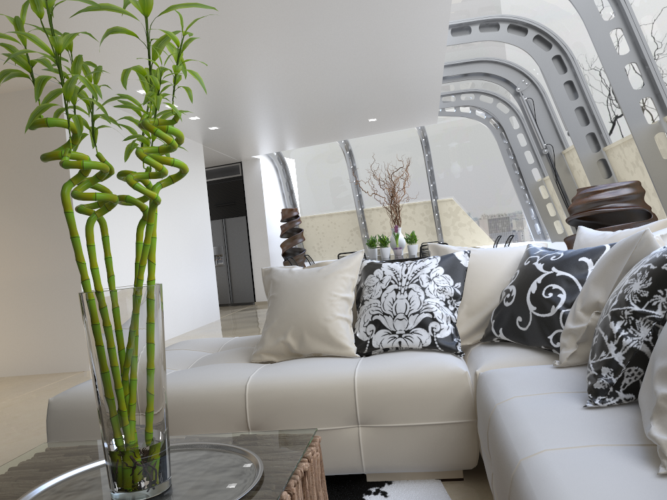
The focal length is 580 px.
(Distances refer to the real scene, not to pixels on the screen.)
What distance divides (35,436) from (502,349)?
293 centimetres

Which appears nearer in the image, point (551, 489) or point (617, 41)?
point (551, 489)

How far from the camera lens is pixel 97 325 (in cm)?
140

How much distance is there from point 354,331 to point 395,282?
1.02ft

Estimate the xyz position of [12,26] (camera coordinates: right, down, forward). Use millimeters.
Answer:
(-2439, -1695, 4428)

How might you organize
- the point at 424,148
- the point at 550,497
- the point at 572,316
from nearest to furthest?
the point at 550,497 → the point at 572,316 → the point at 424,148

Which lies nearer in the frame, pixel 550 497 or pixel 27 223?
pixel 550 497

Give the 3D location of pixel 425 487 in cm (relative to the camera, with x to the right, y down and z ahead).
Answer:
(36, 94, 230)

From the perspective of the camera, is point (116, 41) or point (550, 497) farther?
point (116, 41)

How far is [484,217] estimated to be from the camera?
1131cm

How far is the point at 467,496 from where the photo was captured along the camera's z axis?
2.21 metres

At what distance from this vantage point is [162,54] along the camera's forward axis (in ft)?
17.5

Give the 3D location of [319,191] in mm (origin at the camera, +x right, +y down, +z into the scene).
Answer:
(-299, -1246, 12340)

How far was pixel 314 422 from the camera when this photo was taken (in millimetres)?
2358

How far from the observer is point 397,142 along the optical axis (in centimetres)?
1136

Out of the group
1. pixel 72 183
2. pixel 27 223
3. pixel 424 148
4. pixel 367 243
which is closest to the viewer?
pixel 72 183

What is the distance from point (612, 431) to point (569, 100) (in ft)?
17.8

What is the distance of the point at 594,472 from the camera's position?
1.18 metres

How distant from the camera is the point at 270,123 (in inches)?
338

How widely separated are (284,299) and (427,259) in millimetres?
717

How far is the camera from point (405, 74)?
6.74 metres

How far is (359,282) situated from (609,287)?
4.28ft

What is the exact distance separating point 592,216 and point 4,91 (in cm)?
567
